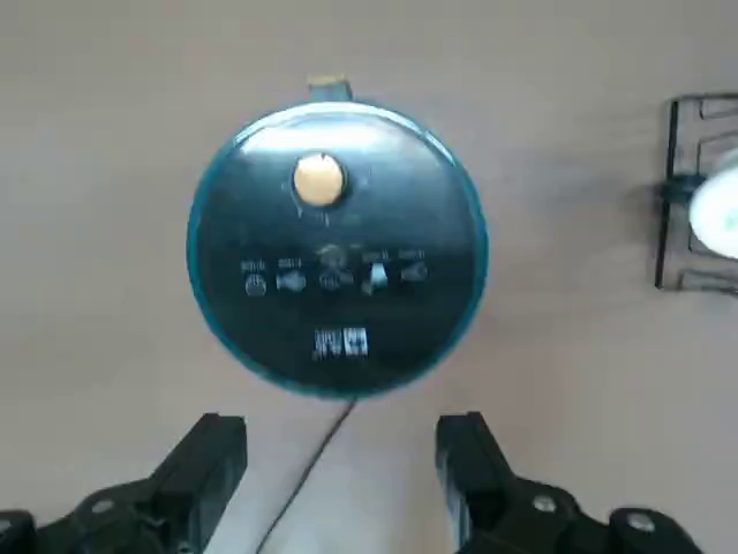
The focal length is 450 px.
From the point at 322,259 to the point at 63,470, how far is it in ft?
2.034

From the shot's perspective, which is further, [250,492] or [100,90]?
[250,492]

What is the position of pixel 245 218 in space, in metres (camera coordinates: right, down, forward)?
(-0.087, -0.043, 0.303)

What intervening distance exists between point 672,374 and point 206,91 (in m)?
0.692

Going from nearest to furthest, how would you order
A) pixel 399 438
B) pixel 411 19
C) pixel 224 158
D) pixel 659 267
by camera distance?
pixel 224 158
pixel 411 19
pixel 659 267
pixel 399 438

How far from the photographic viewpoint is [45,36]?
534 mm

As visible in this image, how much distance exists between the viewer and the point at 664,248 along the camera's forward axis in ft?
1.780

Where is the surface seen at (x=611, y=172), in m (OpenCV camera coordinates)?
(0.288, -0.132, 0.533)

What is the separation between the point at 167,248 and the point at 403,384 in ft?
1.327

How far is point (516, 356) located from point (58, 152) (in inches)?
25.33

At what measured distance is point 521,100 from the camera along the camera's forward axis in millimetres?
523

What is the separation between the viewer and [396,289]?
0.308 meters

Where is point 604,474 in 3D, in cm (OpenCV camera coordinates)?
(32.2, 26.8, 61.3)

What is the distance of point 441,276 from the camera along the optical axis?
1.001ft

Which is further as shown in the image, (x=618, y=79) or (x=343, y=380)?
(x=618, y=79)

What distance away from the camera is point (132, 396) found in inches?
24.55

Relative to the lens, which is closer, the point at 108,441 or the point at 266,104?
the point at 266,104

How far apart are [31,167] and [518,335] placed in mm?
663

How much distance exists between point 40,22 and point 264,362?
53.0cm

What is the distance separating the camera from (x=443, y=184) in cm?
29.4

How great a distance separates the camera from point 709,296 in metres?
0.556

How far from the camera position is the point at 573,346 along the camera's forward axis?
578 millimetres

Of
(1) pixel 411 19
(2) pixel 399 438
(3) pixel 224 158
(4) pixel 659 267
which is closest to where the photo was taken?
(3) pixel 224 158
